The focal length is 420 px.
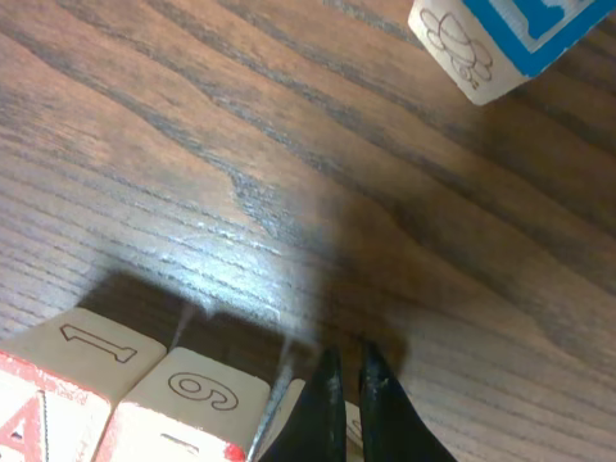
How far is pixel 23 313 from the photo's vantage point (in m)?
0.124

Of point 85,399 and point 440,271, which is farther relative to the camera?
point 440,271

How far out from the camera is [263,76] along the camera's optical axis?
11.1 cm

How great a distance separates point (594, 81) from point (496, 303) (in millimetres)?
65

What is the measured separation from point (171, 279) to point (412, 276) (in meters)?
0.067

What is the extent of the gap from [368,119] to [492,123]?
3.3 cm

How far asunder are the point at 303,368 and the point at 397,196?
0.181ft

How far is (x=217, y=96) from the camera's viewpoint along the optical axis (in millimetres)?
113

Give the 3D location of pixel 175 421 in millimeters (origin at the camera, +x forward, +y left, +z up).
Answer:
(90, 28, -40)

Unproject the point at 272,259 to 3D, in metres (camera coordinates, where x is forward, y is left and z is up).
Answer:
(0.116, 0.009, -0.008)

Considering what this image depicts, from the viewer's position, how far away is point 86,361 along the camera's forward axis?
100 millimetres

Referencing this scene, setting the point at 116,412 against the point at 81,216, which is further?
the point at 81,216

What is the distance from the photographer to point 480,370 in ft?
0.377

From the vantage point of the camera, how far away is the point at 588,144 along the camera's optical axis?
4.18 inches

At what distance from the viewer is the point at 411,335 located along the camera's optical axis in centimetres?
11.5

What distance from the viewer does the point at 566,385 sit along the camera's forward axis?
0.113m

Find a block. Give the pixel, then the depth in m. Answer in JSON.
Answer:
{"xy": [28, 410], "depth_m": 0.093}
